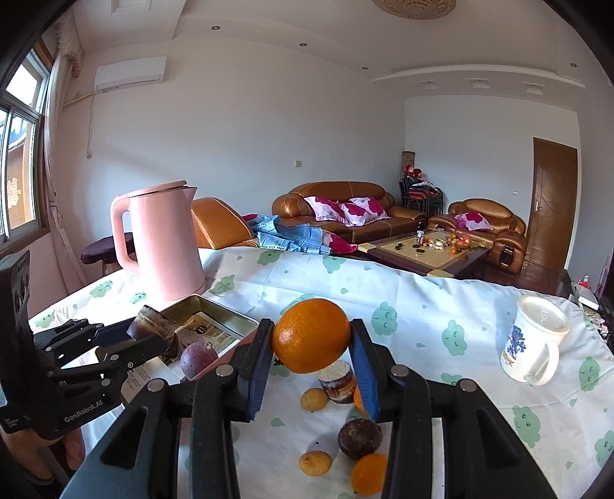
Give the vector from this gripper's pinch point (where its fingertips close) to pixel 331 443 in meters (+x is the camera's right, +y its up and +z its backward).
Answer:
(0.019, -0.134, -0.046)

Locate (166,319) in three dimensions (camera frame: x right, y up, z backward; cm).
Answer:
(-12.0, -4.6, -16.7)

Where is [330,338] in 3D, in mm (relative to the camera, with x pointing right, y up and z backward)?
(9, -33, -102)

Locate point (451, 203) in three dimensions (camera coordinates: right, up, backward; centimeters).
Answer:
(240.6, 103.5, -339.3)

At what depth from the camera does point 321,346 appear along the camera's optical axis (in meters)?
0.100

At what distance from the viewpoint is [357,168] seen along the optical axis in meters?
3.429

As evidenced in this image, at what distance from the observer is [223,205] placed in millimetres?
1439

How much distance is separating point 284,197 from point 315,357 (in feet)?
9.080

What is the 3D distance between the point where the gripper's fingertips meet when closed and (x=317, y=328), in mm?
28

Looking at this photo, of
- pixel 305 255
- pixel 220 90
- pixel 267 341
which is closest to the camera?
pixel 267 341

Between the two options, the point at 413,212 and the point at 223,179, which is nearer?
the point at 223,179

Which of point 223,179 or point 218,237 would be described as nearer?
point 218,237

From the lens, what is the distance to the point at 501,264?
2221 millimetres

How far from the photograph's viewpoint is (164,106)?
1677 mm

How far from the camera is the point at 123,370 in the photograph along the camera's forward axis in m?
0.115

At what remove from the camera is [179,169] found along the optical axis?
6.646ft

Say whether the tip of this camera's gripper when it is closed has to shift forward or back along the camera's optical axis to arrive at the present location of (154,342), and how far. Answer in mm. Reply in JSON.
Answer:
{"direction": "forward", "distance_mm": 22}

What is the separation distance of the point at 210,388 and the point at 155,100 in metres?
2.790

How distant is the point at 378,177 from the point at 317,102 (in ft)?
5.499

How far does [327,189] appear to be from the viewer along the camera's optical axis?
2.912m

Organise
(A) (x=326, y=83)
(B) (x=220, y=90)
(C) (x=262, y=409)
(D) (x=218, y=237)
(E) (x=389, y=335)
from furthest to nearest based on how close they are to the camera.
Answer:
(A) (x=326, y=83) → (B) (x=220, y=90) → (D) (x=218, y=237) → (E) (x=389, y=335) → (C) (x=262, y=409)

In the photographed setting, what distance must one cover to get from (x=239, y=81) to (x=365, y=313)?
2.907m

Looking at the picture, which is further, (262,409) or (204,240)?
(204,240)

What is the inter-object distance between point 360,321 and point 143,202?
404 mm

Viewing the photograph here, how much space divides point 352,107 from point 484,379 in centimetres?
385.8

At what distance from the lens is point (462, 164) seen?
3.176 metres

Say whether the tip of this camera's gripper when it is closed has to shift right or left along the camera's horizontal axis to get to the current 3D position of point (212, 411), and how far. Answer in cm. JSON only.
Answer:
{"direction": "left", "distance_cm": 3.0}
